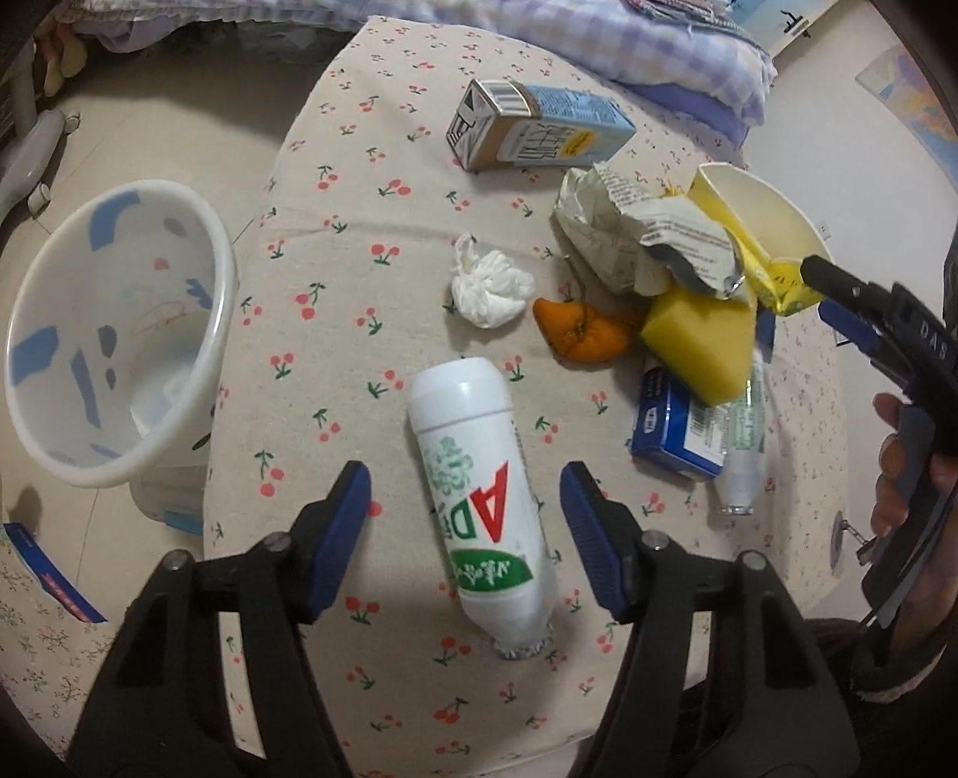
> Give your best guess for how wide the tissue at x=490, y=290 is.
1: 0.13m 2: 0.04m 3: 0.05m 4: 0.08m
2
> If I drew a straight line from the blue box at x=680, y=433 to the tissue at x=490, y=290, how long would it be?
1: 0.12m 2: 0.17m
1
